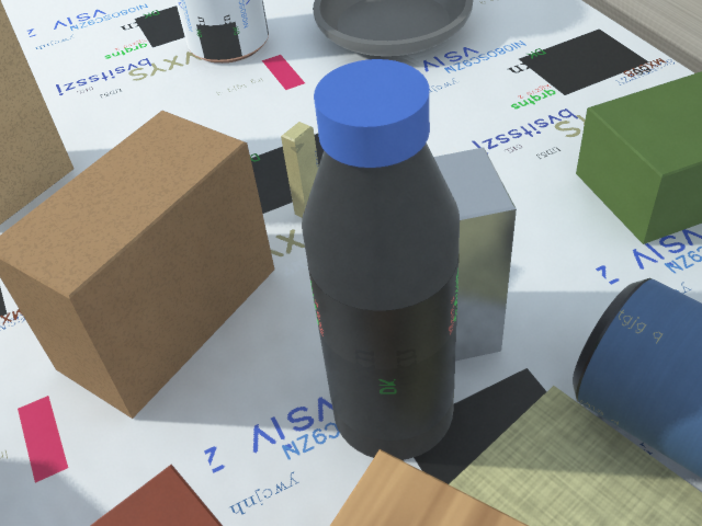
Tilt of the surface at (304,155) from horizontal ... 90°
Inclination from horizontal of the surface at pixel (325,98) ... 0°
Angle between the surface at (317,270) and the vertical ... 0°
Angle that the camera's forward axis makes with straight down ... 43°
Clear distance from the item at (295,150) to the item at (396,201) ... 4 in
